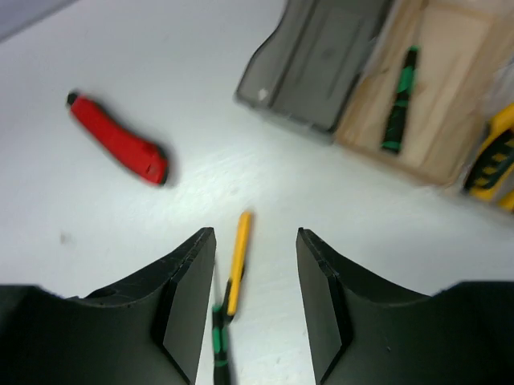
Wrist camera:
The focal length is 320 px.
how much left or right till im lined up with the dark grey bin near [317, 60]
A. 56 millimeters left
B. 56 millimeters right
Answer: B. 56 millimeters right
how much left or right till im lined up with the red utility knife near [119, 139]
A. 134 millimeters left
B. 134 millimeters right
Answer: A. 134 millimeters left
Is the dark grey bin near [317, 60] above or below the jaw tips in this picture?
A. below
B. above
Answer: B. above
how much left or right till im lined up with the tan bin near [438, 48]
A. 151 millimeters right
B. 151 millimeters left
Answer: A. 151 millimeters right
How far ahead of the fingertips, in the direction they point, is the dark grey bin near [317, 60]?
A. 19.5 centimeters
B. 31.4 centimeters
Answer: A. 19.5 centimeters
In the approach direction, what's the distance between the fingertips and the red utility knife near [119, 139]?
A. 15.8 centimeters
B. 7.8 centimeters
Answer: A. 15.8 centimeters
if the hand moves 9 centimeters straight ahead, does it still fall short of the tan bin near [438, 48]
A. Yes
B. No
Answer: A. Yes
